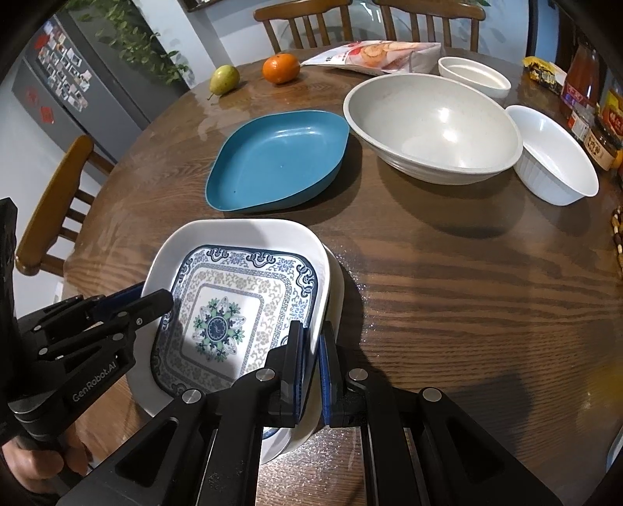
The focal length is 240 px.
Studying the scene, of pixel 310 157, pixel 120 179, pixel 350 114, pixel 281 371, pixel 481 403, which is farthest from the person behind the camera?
pixel 120 179

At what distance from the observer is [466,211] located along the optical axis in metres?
0.156

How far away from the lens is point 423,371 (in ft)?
0.408

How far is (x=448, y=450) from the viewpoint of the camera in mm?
40

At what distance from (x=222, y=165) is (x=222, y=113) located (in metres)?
0.184

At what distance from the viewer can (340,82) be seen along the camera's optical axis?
0.899 ft

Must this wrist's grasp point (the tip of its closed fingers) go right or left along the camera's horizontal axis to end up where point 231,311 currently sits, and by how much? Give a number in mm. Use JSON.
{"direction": "left", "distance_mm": 53}

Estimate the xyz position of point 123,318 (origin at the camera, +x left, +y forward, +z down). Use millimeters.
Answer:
(109, 107, 30)

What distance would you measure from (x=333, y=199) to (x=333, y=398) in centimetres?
15.5

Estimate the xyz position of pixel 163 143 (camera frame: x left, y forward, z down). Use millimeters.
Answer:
(273, 345, -231)

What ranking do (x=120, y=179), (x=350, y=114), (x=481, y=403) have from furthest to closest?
(x=120, y=179) > (x=350, y=114) > (x=481, y=403)

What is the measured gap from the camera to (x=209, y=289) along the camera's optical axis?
16.2 cm

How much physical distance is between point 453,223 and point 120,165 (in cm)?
63.4

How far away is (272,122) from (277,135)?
1.7cm

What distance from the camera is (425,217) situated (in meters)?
0.163

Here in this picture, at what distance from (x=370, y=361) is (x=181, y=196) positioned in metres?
0.261

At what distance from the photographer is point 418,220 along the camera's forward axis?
0.535ft

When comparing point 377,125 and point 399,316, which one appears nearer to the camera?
point 399,316

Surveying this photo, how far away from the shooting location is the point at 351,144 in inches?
8.30

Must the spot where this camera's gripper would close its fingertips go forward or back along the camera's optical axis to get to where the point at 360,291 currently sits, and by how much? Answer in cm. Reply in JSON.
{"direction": "forward", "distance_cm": 2.5}

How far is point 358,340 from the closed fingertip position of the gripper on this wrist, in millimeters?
34

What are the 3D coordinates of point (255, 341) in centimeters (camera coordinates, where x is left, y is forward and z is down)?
(3.3, 14.2, 4.7)

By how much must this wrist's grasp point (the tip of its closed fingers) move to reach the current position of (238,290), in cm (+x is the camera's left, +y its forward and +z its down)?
(4.8, 2.3, -2.0)

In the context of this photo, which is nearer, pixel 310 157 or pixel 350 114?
pixel 350 114

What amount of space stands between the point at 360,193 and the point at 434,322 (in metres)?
0.113

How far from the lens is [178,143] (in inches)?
12.55

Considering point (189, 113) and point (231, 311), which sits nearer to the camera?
point (231, 311)
